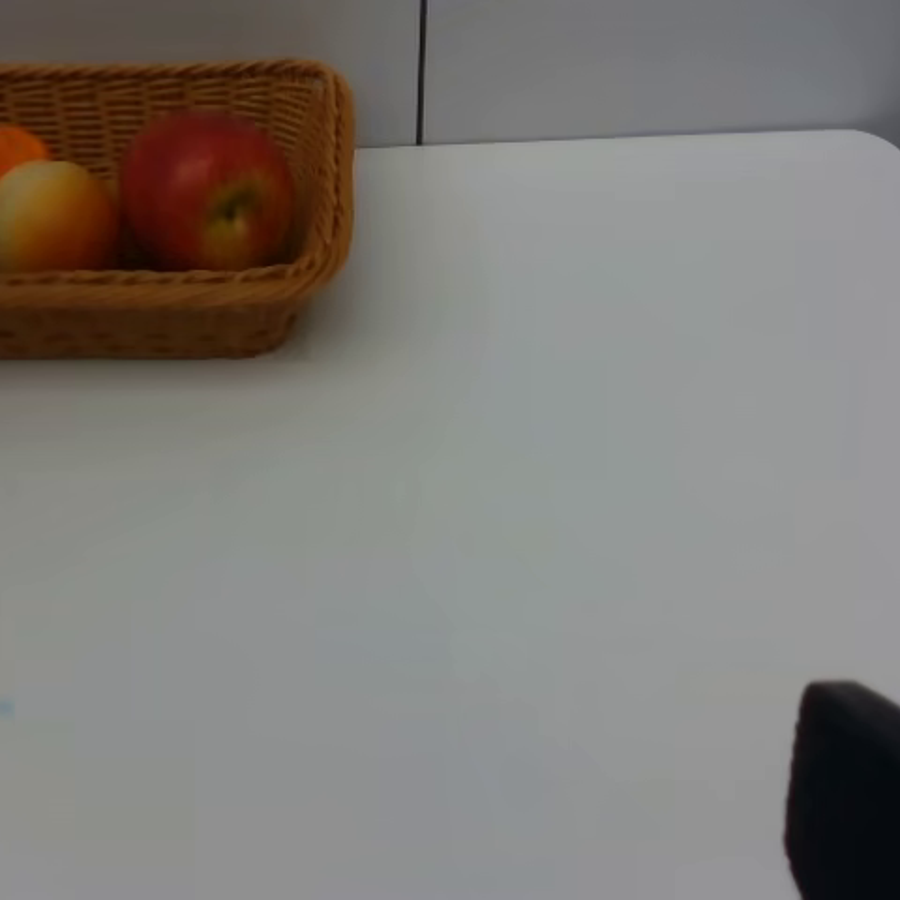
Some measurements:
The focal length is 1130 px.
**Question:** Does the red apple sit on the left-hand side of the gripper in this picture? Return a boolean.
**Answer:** true

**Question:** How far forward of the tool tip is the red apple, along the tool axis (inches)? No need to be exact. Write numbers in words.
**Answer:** seventeen inches

